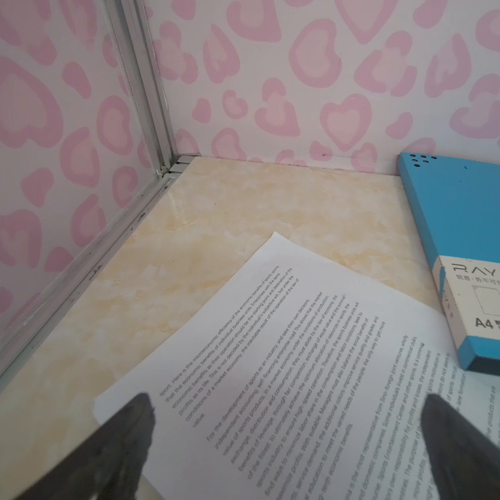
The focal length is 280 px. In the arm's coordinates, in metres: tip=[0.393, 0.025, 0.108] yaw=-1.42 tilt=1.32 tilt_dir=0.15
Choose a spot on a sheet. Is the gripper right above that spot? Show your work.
Sheet: pixel (288, 384)
Going straight down, the gripper lands at: (278, 485)
Gap right in the picture ≈ 0.006 m
Gap up in the picture ≈ 0.054 m
Picture right, in the arm's axes = (cos(yaw), sin(yaw)) = (cos(-1.42), sin(-1.42)) = (0.150, -0.989)
Picture up, in the arm's axes = (-sin(yaw), cos(yaw)) = (0.989, 0.150)
Move = gap right × picture right + gap up × picture up = 0.006 × (0.150, -0.989) + 0.054 × (0.989, 0.150) = (0.054, 0.002) m
Target = tip + move = (0.393, 0.025) + (0.054, 0.002) = (0.447, 0.027) m
Length of the move = √(0.054² + 0.002²) = 0.054 m
Lined up (within 0.02 m)? 0.054 ≥ 0.02, so no
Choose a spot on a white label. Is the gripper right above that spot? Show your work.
White label: pixel (485, 306)
Going straight down, the gripper lands at: (278, 485)
Gap right in the picture ≈ 0.164 m
Gap up in the picture ≈ 0.101 m
Picture right, in the arm's axes = (cos(yaw), sin(yaw)) = (cos(-1.42), sin(-1.42)) = (0.150, -0.989)
Picture up, in the arm's axes = (-sin(yaw), cos(yaw)) = (0.989, 0.150)
Move = gap right × picture right + gap up × picture up = 0.164 × (0.150, -0.989) + 0.101 × (0.989, 0.150) = (0.124, -0.147) m
Target = tip + move = (0.393, 0.025) + (0.124, -0.147) = (0.517, -0.122) m
Length of the move = √(0.124² + (-0.147)²) = 0.192 m
Lined up (within 0.02 m)? 0.192 ≥ 0.02, so no
